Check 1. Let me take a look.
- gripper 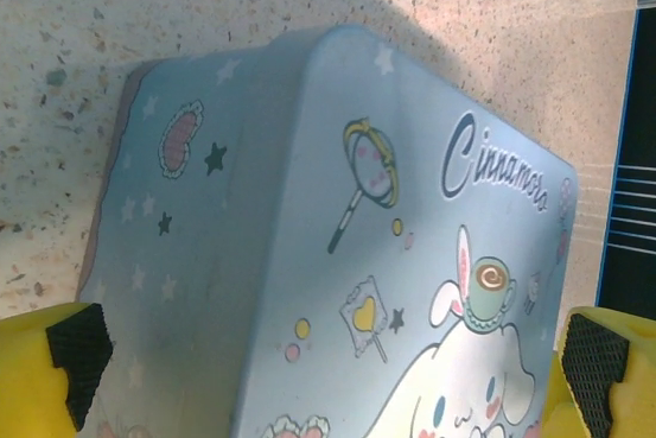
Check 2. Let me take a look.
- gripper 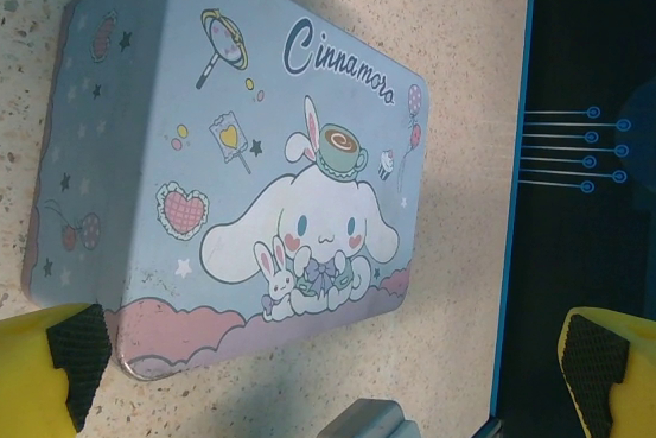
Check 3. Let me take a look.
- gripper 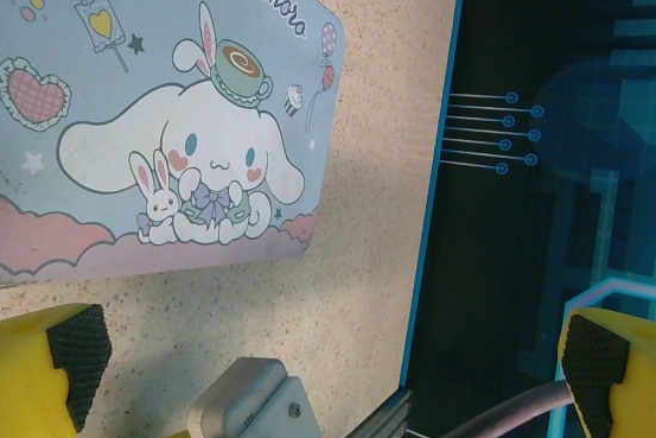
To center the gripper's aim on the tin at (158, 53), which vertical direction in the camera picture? up
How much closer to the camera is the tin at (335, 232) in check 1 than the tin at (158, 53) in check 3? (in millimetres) 64
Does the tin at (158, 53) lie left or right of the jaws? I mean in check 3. left
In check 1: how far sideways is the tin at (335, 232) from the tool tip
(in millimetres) right: 1
